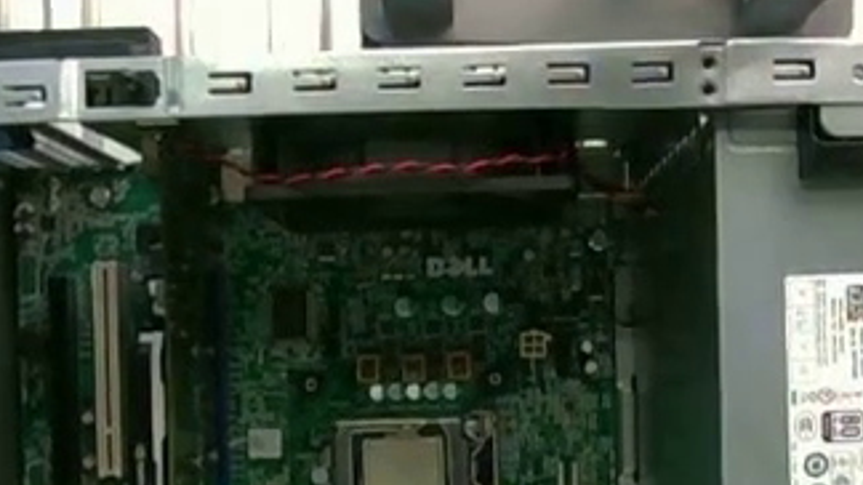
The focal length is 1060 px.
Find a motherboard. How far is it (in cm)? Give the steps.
Pixel: (278, 409)
Edge pixels: (25, 470), (619, 454)
Size in the image = sqrt((619 - 25)^2 + (470 - 454)^2) = 594 px
Physical size ≈ 24.2 cm
Depth = focal length * physical size / size in the image = 1060 * 24.2 / 594 = 43.2 cm
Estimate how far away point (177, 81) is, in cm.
27.2
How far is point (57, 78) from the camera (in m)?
0.272
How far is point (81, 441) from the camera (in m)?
0.425
